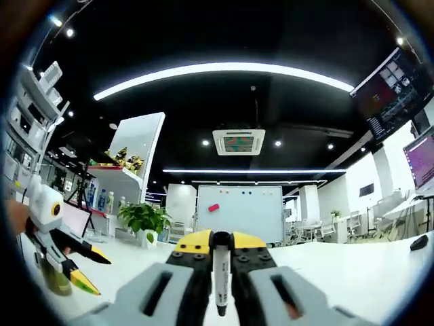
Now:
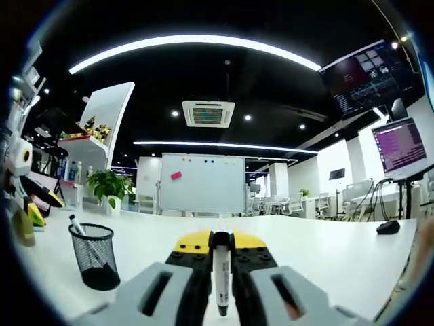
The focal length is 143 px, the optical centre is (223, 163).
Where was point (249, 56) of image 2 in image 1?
[273, 81]
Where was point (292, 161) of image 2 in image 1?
[322, 182]
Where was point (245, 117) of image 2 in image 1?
[275, 143]
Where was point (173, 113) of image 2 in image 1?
[203, 143]
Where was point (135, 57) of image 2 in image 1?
[161, 86]
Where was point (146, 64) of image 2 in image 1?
[172, 93]
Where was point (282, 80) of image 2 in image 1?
[307, 101]
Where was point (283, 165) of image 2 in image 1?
[313, 187]
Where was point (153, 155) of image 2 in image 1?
[183, 182]
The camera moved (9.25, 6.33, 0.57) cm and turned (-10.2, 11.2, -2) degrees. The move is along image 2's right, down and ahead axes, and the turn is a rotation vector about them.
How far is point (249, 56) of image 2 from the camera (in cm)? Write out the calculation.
Match in image 1: (273, 81)
Lens distortion: too large to triangulate
Estimated depth ≈ 193.7 cm
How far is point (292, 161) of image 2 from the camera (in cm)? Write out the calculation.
Match in image 1: (322, 182)
Lens distortion: too large to triangulate
Estimated depth ≈ 641.5 cm
